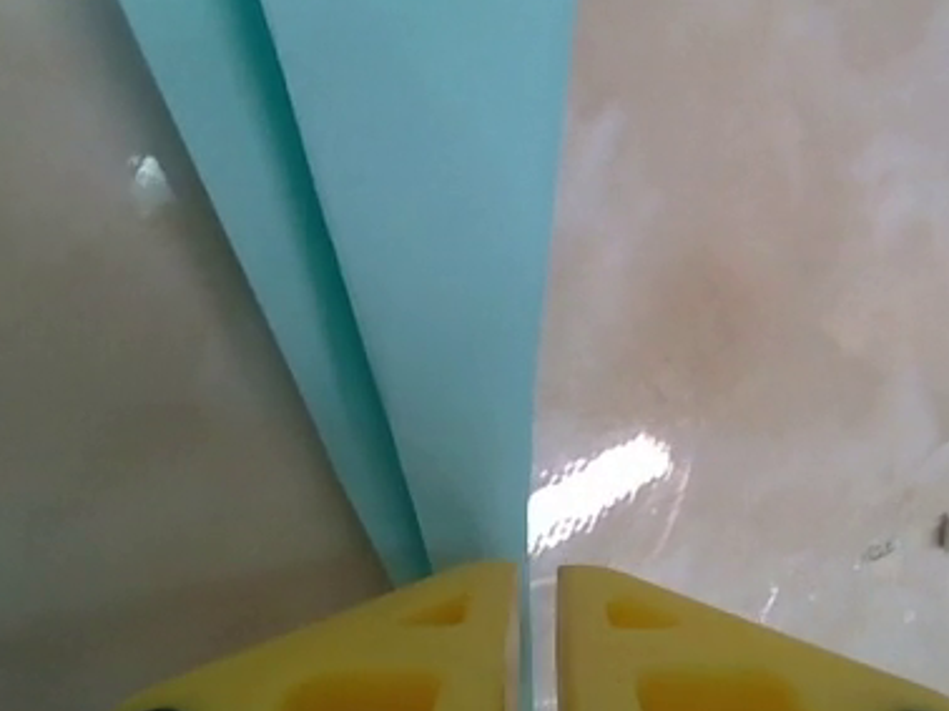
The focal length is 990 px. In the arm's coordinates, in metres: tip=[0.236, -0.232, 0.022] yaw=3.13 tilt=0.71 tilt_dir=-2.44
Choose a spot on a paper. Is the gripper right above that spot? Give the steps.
Paper: at (410, 16)
Where the gripper would land: (483, 577)
Offset right in the image ≈ -0.013 m
Offset up in the image ≈ 0.055 m
Image right, in the arm's axes = (cos(yaw), sin(yaw)) = (cos(3.13), sin(3.13)) = (-1.000, 0.012)
Image up, in the arm's axes = (-sin(yaw), cos(yaw)) = (-0.012, -1.000)
Move = offset right × image right + offset up × image up = -0.013 × (-1.000, 0.012) + 0.055 × (-0.012, -1.000) = (0.012, -0.055) m
New position = tip + move = (0.236, -0.232) + (0.012, -0.055) = (0.248, -0.287) m
Distance to move = √(0.012² + (-0.055)²) = 0.056 m
Lined up (within 0.02 m)? 0.056 ≥ 0.02, so no
